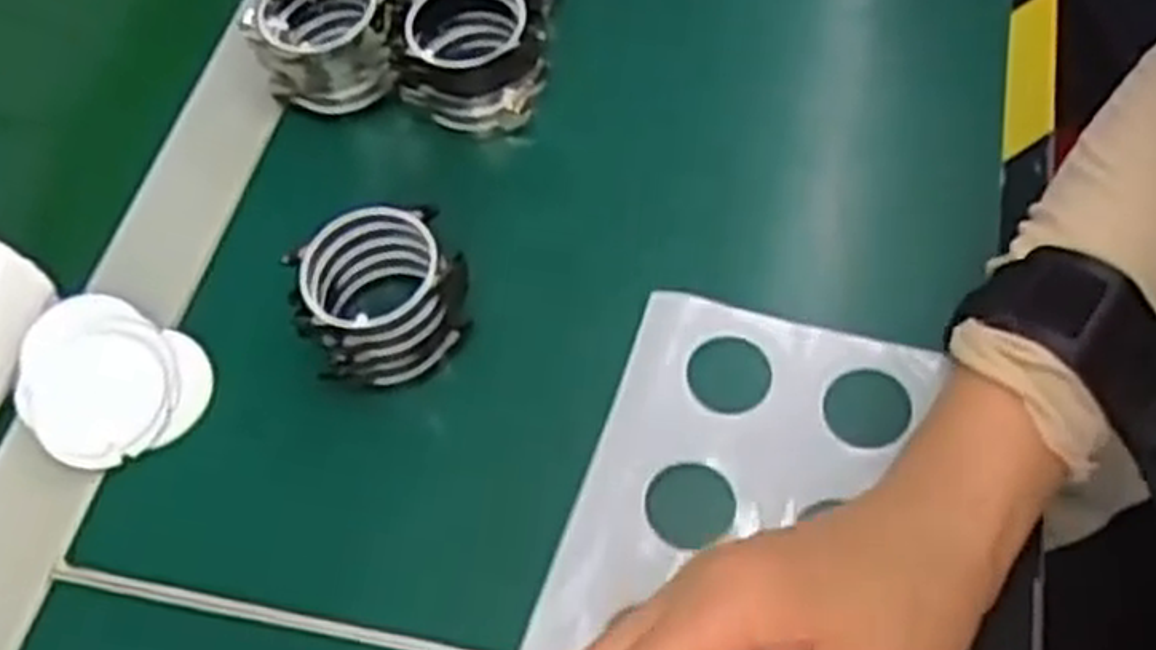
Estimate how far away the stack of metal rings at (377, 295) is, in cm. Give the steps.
Edge pixels: (292, 295), (468, 295)
Physical size ≈ 6.0 cm
Size in the image = 468 − 292 = 176 px
Focal length ≈ 1190 px
Depth = focal length × physical size / size in the image = 1190 × 6.0 / 176 = 40.6 cm
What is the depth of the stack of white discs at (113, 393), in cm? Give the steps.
Edge pixels: (15, 382), (213, 382)
Physical size ≈ 6.8 cm
Size in the image = 213 − 15 = 198 px
Depth = focal length × physical size / size in the image = 1190 × 6.8 / 198 = 40.9 cm
